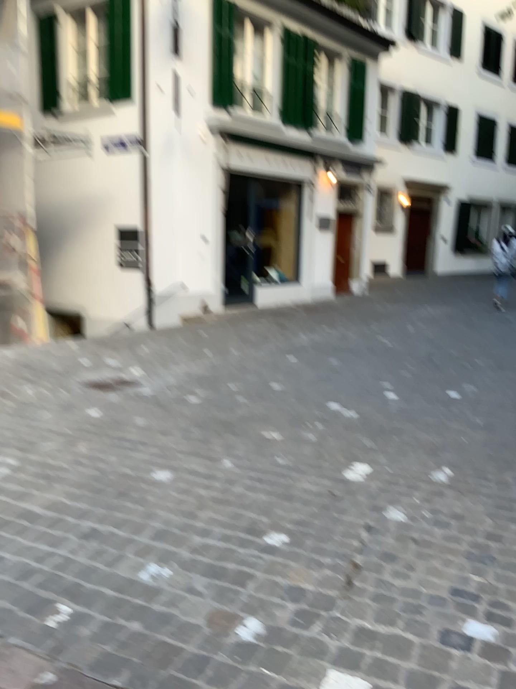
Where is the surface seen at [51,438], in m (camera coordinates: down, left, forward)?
(0.62, 1.25, 3.49)

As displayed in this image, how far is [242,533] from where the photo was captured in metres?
2.36

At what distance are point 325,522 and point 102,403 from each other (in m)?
2.39

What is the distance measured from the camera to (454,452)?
3.36m

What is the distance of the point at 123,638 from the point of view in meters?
1.74

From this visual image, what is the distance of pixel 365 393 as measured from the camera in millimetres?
4723

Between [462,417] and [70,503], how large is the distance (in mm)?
2748

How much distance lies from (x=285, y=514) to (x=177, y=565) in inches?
23.1

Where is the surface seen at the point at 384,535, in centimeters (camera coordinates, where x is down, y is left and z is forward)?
(81, -52, 235)

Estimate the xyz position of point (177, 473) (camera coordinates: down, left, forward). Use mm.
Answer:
(707, 412, 2971)

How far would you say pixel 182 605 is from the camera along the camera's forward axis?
1891 millimetres

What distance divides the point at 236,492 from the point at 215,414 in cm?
137

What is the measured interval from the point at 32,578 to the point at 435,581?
4.70ft

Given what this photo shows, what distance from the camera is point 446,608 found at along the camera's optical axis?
188 cm

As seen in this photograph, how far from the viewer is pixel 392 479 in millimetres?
2930

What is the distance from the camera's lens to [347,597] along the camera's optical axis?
193 cm

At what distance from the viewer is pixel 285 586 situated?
199cm
